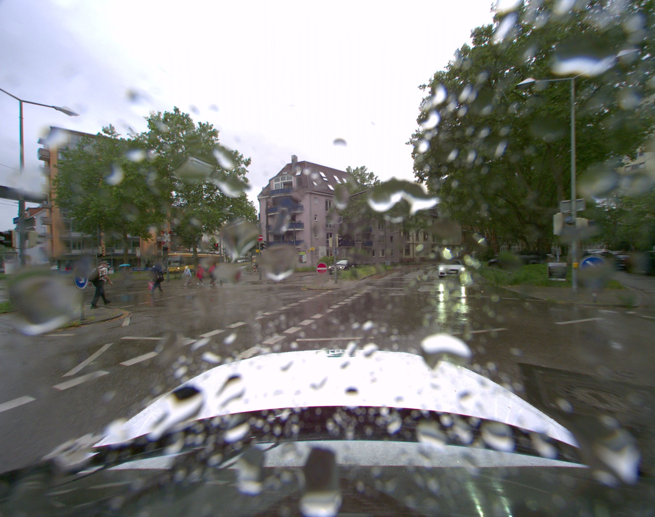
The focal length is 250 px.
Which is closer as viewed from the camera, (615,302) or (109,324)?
(109,324)

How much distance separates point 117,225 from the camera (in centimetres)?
3266

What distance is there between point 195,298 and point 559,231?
64.3ft

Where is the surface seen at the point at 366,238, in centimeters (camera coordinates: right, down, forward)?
(678, -359, 4816)

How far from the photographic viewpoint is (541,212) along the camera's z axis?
15.9 metres

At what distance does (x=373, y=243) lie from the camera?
48028 millimetres

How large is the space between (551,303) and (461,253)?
2808 inches

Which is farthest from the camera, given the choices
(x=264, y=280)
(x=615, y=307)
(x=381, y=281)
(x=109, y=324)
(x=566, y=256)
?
(x=264, y=280)

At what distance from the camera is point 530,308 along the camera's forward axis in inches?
336

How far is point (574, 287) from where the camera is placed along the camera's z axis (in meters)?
7.95

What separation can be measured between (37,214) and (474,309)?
88.7 meters

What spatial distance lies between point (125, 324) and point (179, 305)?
110 inches

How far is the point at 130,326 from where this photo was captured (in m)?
5.97

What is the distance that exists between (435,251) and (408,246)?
39.8 feet

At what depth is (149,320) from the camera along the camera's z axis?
21.0 feet

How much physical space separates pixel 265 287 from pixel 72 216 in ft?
110

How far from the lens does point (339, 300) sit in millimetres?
12943

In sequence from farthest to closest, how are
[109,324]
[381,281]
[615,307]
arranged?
[381,281] → [615,307] → [109,324]

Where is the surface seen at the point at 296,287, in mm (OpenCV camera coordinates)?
(-1901, 1600, 12975)

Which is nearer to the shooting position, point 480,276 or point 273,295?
point 273,295

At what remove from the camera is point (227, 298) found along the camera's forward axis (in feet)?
34.2

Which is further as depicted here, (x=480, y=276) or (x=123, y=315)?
(x=480, y=276)

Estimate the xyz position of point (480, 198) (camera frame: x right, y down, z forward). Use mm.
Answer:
(17941, -7061, 29656)
